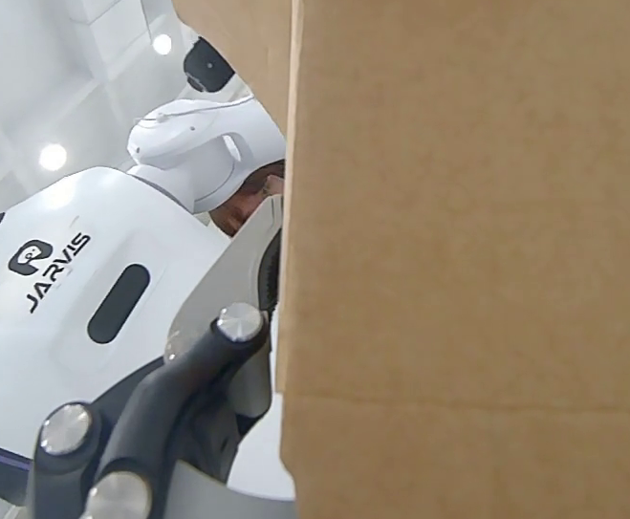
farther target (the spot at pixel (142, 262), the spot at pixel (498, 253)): The spot at pixel (142, 262).
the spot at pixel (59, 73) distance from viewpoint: 434.5 cm.
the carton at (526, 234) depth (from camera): 6.2 cm.
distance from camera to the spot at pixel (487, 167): 6.4 cm.
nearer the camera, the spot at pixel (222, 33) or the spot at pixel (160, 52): The spot at pixel (222, 33).
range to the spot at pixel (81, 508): 6.5 cm.
